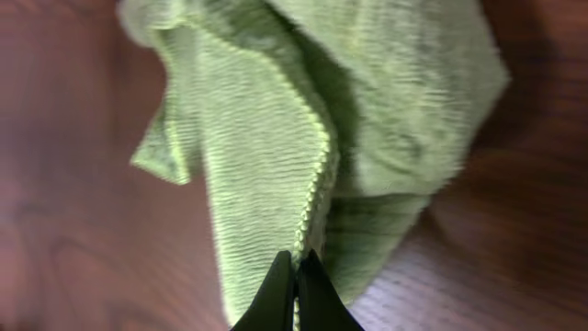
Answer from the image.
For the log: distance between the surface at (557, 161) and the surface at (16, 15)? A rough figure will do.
That's roughly 47 cm.

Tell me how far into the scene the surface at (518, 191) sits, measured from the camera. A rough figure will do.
Depth: 10 cm.

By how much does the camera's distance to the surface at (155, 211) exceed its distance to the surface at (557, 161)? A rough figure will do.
About 11 cm further away.

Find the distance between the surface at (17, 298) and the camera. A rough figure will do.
It's about 34 cm away.

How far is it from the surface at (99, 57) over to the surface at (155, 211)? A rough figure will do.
Roughly 14 cm.

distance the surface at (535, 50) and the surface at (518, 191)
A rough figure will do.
5 cm or so.

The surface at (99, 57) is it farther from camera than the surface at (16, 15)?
no

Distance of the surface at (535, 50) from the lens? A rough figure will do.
Approximately 9 cm.

